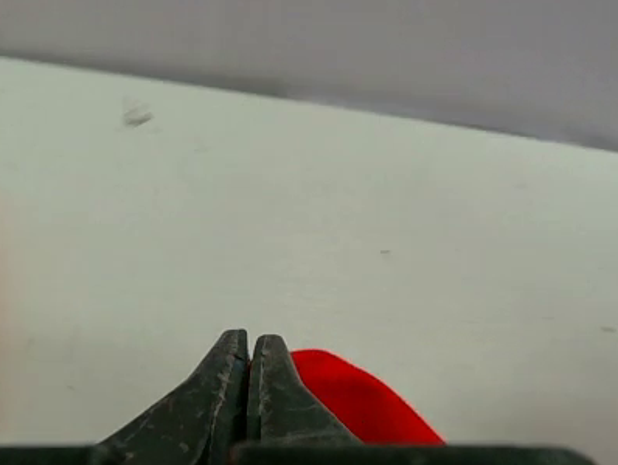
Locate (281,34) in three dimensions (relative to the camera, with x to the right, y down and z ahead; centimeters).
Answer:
(-2.6, -18.2, 57.9)

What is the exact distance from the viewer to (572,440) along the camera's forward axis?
1.558 ft

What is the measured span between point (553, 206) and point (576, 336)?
14.1cm

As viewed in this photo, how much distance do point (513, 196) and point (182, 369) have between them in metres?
0.361

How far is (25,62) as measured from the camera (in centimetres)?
59.3

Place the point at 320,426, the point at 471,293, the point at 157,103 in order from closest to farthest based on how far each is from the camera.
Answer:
the point at 320,426, the point at 471,293, the point at 157,103

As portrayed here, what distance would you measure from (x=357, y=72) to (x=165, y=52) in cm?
18.8

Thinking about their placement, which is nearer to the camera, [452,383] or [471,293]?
[452,383]

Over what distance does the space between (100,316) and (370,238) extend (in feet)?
0.789

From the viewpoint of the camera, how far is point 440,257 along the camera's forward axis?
0.551m

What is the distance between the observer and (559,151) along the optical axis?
2.155ft

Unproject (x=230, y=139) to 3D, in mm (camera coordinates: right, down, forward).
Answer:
(-75, -88, 584)

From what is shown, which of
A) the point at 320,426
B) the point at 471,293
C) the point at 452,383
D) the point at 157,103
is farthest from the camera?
the point at 157,103

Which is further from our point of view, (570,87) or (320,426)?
(570,87)

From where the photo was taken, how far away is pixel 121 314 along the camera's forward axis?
0.464m

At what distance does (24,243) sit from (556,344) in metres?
0.452

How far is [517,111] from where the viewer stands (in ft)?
2.122

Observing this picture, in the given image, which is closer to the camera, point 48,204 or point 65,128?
point 48,204

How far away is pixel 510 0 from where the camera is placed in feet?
1.787

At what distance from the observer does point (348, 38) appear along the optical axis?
0.581m

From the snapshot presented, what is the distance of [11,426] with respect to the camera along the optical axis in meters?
0.402

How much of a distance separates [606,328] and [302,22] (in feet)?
1.258

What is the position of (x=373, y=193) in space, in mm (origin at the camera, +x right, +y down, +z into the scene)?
(59, -35, 578)
